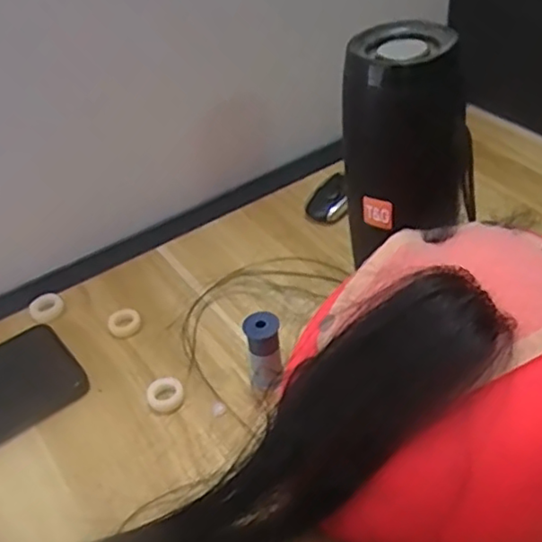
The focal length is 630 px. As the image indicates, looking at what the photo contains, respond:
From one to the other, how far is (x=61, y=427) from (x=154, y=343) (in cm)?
8.3

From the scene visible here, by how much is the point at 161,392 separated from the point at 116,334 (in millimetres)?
73

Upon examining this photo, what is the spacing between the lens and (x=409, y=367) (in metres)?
0.255

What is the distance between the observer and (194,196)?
56.1cm

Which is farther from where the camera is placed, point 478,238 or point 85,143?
point 85,143

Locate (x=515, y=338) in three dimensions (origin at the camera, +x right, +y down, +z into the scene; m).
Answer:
(0.103, 0.028, 0.258)

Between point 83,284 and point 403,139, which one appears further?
point 83,284

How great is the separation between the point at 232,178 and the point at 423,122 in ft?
0.866

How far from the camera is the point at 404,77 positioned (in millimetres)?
333

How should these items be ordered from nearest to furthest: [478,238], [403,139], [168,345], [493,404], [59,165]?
[493,404] < [478,238] < [403,139] < [59,165] < [168,345]

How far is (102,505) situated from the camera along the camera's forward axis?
351 mm

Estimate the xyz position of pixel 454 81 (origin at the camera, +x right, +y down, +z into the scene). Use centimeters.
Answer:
(9.7, -9.9, 33.4)

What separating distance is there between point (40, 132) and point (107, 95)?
0.050 metres

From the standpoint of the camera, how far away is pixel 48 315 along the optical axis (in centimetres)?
47.7

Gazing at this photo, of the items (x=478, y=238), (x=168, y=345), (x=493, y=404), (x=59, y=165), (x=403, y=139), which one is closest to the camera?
(x=493, y=404)

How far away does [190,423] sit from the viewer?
388mm

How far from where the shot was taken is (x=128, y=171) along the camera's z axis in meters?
0.467

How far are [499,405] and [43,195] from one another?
306mm

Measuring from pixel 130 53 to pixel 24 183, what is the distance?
0.099 meters

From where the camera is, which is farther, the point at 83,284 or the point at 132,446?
the point at 83,284

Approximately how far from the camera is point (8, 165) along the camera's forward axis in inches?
13.96

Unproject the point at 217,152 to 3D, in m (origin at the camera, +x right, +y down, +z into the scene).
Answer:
(-0.045, -0.100, 0.542)

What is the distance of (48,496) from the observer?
358mm
